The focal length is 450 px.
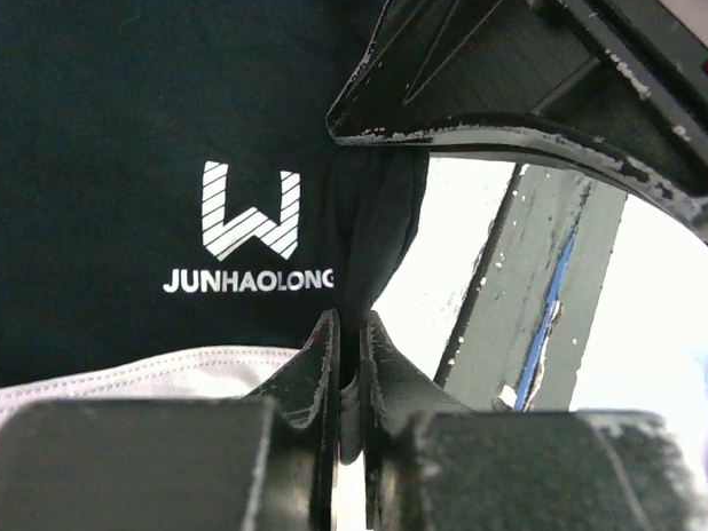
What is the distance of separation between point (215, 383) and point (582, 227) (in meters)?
0.24

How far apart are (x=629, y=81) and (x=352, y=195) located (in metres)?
0.09

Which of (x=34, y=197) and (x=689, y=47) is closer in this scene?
(x=689, y=47)

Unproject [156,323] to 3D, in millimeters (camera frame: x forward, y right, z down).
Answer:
(126, -55, 16)

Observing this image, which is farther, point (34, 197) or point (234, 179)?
point (234, 179)

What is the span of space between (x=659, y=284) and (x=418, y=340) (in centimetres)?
26.9

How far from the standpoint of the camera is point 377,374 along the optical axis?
0.09 m

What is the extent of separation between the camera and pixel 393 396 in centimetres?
7.9

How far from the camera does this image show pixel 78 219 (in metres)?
0.11

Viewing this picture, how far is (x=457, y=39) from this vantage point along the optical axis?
4.53 inches

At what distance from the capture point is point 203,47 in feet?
0.44

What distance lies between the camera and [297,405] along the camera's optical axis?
7.4 cm

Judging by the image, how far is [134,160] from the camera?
0.12 meters

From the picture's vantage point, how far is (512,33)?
10.3cm

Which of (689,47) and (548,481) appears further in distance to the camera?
(689,47)

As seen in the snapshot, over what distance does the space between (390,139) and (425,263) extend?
0.261 ft

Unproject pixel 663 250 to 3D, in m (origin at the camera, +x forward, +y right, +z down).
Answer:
(0.363, 0.254, -0.013)

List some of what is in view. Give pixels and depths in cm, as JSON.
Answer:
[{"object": "underwear", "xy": [122, 126], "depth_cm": 12.0}, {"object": "white waistband", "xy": [133, 372], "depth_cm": 12.2}]
